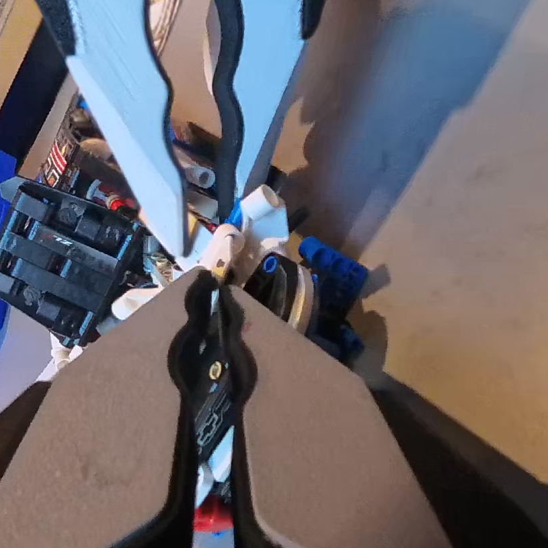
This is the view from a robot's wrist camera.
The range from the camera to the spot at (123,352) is 10 cm.
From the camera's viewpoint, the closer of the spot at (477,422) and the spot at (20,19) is the spot at (477,422).
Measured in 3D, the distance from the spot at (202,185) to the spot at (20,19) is 54 cm.
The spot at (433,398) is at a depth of 14 cm.
